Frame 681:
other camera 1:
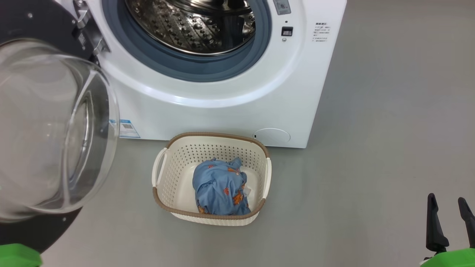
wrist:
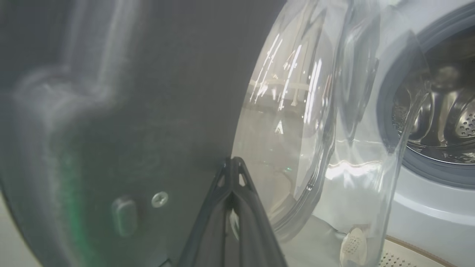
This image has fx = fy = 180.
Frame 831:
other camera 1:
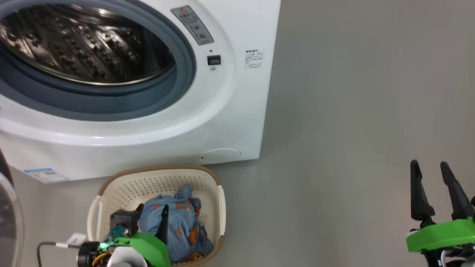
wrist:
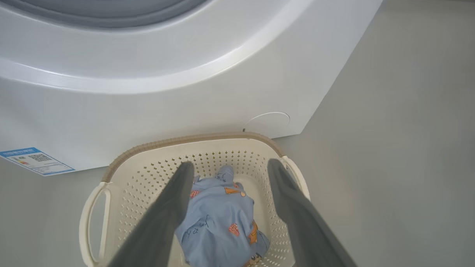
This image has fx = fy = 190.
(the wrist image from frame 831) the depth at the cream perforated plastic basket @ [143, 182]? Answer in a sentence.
That's 335 millimetres.
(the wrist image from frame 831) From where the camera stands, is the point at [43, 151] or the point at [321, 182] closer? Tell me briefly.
The point at [43, 151], it seems.
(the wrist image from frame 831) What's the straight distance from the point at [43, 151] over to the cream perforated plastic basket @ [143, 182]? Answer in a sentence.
It's about 167 millimetres.
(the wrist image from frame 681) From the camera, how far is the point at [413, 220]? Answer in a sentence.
The depth is 386 millimetres.
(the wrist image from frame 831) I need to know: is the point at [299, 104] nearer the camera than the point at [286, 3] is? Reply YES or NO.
NO
